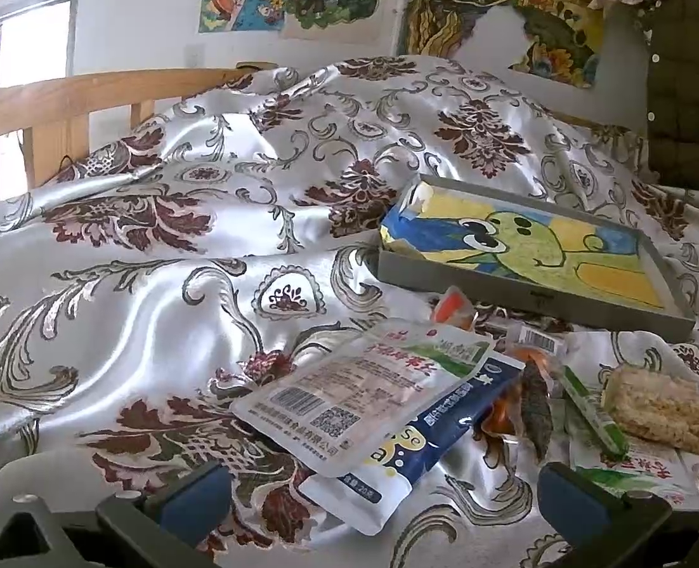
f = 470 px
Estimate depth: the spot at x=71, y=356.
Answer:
24.3 cm, roughly.
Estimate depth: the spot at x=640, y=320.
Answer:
42.3 cm, roughly.
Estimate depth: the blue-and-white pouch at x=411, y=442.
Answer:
23.7 cm, roughly.
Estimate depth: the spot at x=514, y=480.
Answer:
26.2 cm, roughly.
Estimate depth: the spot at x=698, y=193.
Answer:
73.0 cm, roughly.
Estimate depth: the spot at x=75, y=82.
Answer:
51.7 cm, roughly.
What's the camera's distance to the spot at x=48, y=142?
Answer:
Around 50.0 cm.
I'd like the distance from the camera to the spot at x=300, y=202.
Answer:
Estimated at 61.5 cm.
